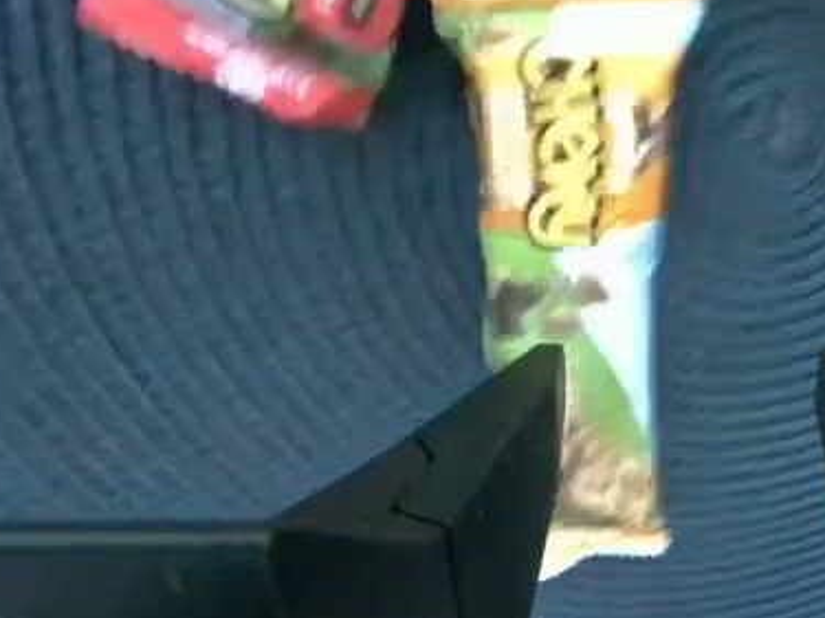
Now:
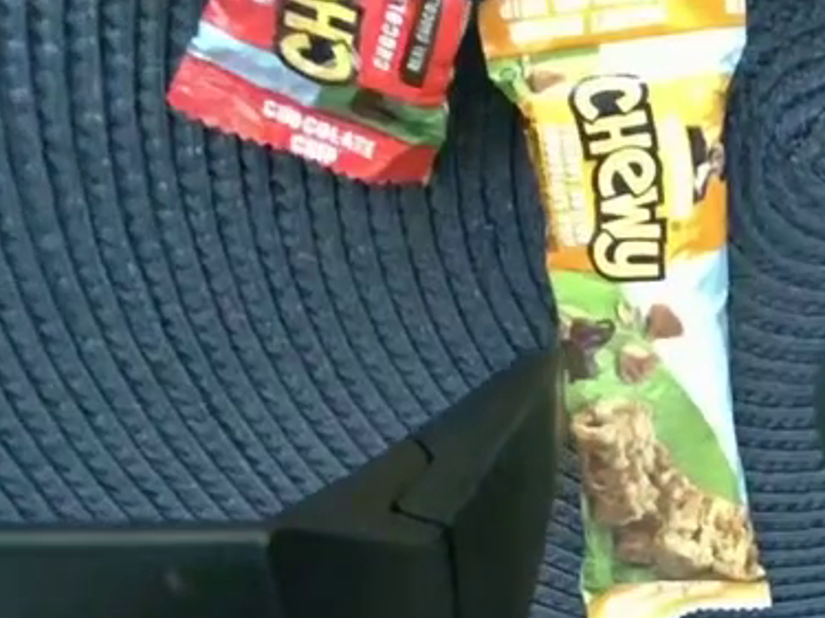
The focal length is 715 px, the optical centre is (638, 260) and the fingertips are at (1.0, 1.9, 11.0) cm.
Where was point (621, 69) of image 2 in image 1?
[573, 35]
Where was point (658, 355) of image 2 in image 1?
[582, 319]
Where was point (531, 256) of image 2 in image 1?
[463, 213]
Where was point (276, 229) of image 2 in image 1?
[192, 162]
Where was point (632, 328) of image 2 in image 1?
[560, 293]
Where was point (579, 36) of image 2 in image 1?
out of view
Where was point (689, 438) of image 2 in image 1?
[606, 400]
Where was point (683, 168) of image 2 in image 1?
[625, 141]
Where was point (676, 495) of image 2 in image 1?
[587, 452]
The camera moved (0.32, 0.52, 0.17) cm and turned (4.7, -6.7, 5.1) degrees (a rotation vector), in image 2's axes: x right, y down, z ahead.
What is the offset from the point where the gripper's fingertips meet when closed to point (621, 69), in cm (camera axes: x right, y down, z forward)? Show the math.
Match in image 1: (573, 35)
Lens distortion: small
Corrected for the turn = (573, 35) rotated by (-4.7, 6.7, -5.1) degrees = (641, 102)
Parallax in y = 102 - 69 = 33 px
Pixels from centre = 102 - 260 = -158 px
Depth = (focal length * move down - pixels from centre * move ahead) / parallax = (715 * 0.52 - (-158) * 0.17) / 33 = (371.8 - (-26.86)) / 33 = 398.66 / 33 = 12.1 cm
Right of the camera = (x - centre x) * depth / focal length = (621 - 638) * 12.1 / 715 = -0.3 cm
Down from the camera = (y - centre y) * depth / focal length = (69 - 260) * 12.1 / 715 = -3.2 cm
Offset = (right, down, depth) - fingertips = (-0.3, -3.2, 12.1) - (1.0, 1.9, 11.0) = (-1.3, -5.1, 1.1) cm
Is that point where the fingertips would close? no
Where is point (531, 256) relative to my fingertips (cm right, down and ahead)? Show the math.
Match in image 1: (463, 213)
Lens distortion: small
Corrected for the turn = (463, 213) rotated by (-4.7, 6.7, -5.1) degrees = (549, 284)
Parallax in y = 284 - 256 = 28 px
Pixels from centre = 284 - 260 = 24 px
Depth = (focal length * move down - pixels from centre * move ahead) / parallax = (715 * 0.52 - 24 * 0.17) / 28 = (371.8 - 4.08) / 28 = 367.72 / 28 = 13.1 cm
Right of the camera = (x - centre x) * depth / focal length = (531 - 638) * 13.1 / 715 = -2.0 cm
Down from the camera = (y - centre y) * depth / focal length = (256 - 260) * 13.1 / 715 = -0.1 cm
Offset = (right, down, depth) - fingertips = (-2.0, -0.1, 13.1) - (1.0, 1.9, 11.0) = (-3.0, -2.0, 2.1) cm
Is that point where the fingertips would close? no
